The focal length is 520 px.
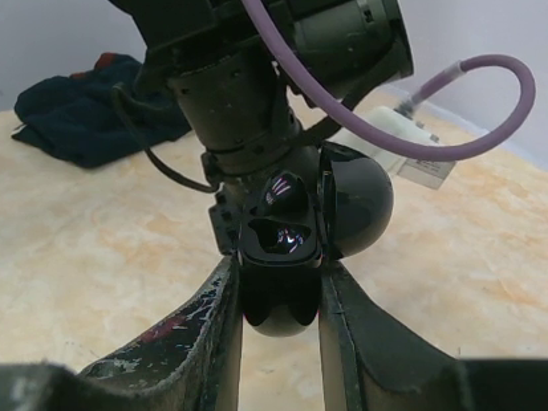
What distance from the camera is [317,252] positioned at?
12.1 cm

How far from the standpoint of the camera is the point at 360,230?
127 mm

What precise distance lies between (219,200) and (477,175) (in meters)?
0.39

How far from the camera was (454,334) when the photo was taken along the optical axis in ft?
1.29

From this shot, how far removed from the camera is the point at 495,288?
44.0cm

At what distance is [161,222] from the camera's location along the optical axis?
19.37 inches

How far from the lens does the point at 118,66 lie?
2.099 feet

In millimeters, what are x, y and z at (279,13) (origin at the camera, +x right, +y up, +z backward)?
(3, 93, -252)

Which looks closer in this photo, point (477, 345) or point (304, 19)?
point (304, 19)

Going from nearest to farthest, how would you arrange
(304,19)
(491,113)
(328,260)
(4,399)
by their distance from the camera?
(4,399), (328,260), (304,19), (491,113)

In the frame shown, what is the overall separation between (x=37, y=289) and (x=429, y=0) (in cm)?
64.0

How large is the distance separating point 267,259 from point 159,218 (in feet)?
1.28

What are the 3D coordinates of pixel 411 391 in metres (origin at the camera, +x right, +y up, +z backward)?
(0.011, -0.015, -0.042)

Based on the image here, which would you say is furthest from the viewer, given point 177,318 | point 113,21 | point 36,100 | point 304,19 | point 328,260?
point 113,21

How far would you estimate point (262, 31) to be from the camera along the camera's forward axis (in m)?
0.22

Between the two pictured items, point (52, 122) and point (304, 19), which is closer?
point (304, 19)

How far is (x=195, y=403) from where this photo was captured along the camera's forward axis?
70 mm

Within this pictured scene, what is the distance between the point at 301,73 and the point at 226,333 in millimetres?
143

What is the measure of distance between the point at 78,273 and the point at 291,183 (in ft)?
1.09

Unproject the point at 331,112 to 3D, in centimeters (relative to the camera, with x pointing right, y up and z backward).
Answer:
(2.4, 3.9, -21.7)

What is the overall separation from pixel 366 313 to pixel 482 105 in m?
0.69

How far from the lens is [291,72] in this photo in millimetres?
219

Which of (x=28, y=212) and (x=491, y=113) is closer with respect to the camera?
(x=28, y=212)
